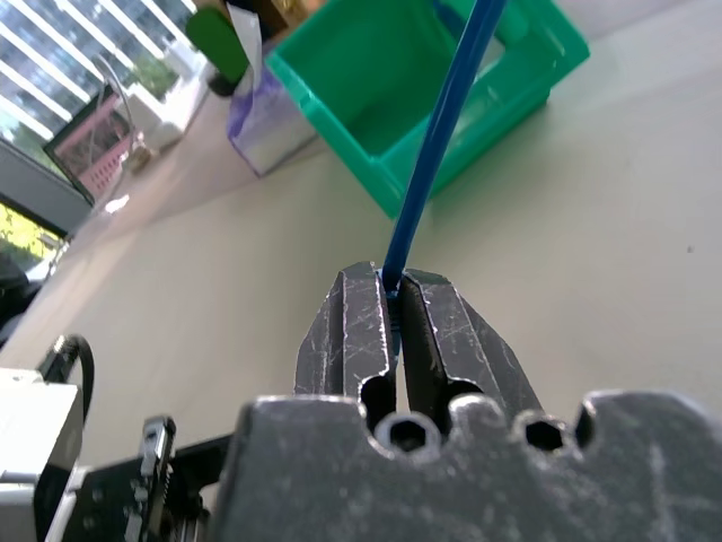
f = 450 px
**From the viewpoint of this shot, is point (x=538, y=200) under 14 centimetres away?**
No

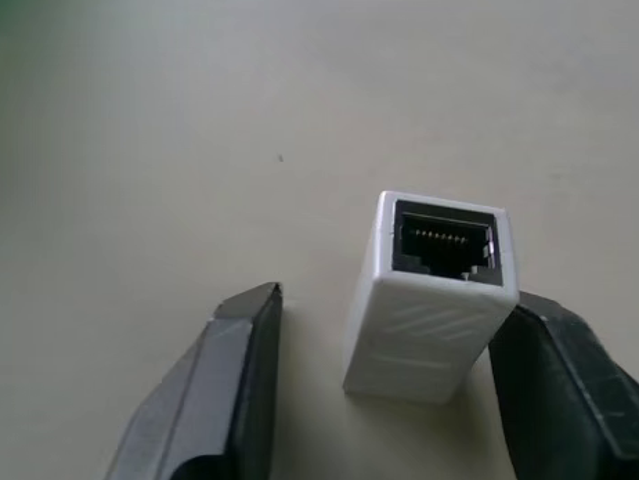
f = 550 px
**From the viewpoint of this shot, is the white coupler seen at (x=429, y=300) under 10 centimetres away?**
Yes

